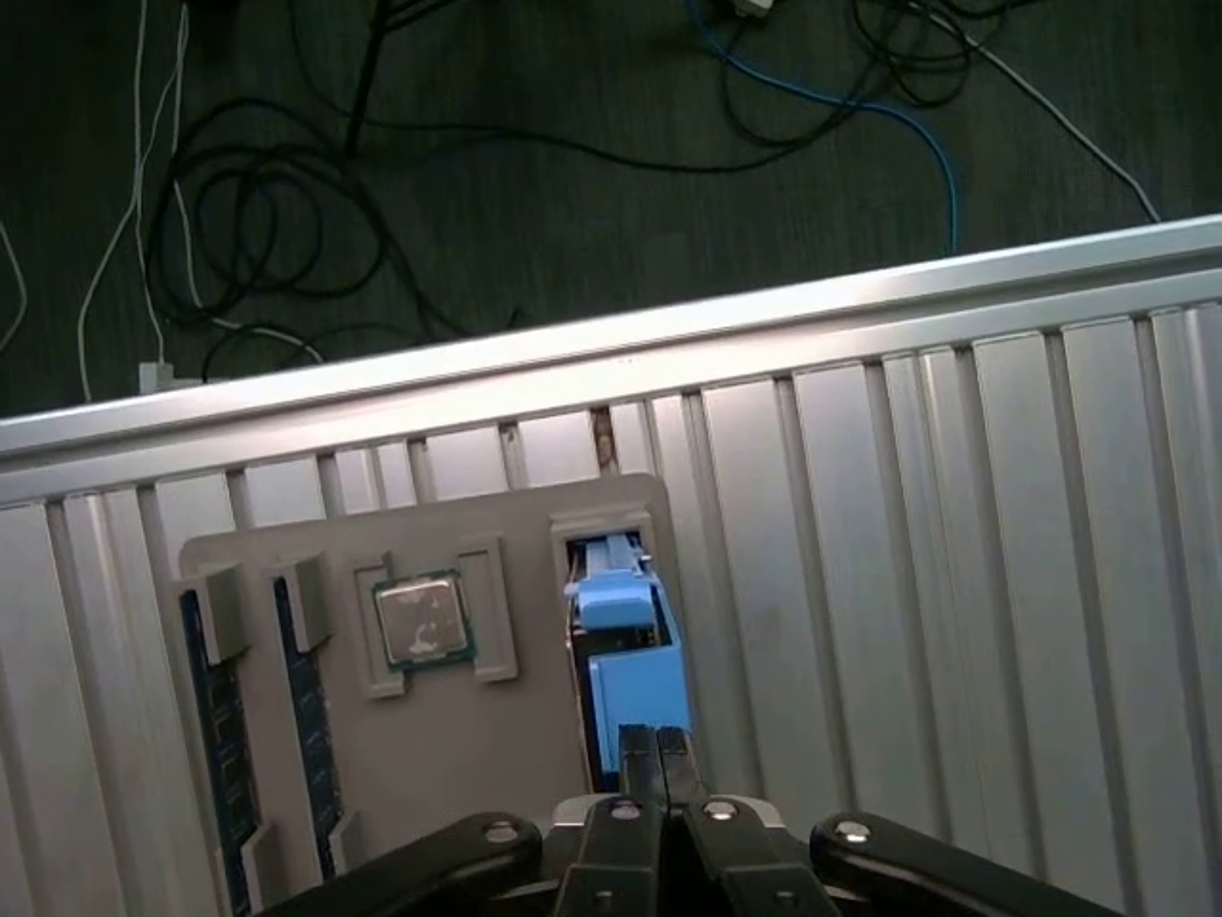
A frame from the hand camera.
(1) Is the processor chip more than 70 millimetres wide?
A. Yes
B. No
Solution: B
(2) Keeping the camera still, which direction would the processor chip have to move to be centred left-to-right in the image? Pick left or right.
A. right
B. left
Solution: A
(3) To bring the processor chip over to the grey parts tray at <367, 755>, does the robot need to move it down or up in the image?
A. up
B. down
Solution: B
